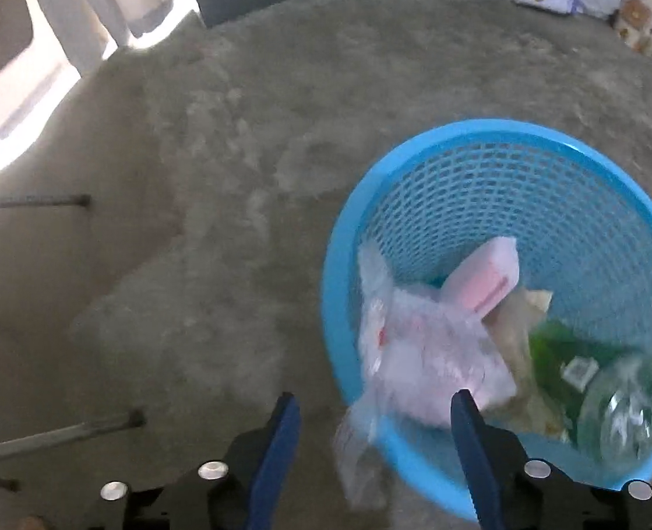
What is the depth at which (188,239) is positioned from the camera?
44.3 centimetres

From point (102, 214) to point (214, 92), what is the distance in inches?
10.74

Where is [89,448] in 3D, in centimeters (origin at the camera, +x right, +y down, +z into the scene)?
(-32.3, 21.7, 35.1)

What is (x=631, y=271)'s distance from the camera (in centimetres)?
20.1

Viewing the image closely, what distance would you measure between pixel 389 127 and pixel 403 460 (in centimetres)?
44.9

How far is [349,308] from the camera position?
6.95 inches

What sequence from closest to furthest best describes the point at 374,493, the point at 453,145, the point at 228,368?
the point at 453,145
the point at 374,493
the point at 228,368

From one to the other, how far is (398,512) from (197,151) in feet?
1.771

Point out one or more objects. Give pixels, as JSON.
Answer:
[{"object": "clear plastic bag", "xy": [429, 350]}, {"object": "green glass bottle", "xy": [627, 409]}, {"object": "blue mesh basket", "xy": [574, 164]}]

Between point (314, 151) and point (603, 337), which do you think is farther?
point (314, 151)

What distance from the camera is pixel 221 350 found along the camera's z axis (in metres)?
0.382

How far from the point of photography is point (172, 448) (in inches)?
13.56

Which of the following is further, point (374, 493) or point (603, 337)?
point (374, 493)

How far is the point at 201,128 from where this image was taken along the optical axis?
525 millimetres

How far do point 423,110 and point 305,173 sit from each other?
20.5cm

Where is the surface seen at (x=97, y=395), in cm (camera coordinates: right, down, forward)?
(-30.4, 15.0, 37.7)

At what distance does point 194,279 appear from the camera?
1.378 feet

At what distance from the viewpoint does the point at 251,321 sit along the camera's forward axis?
391mm
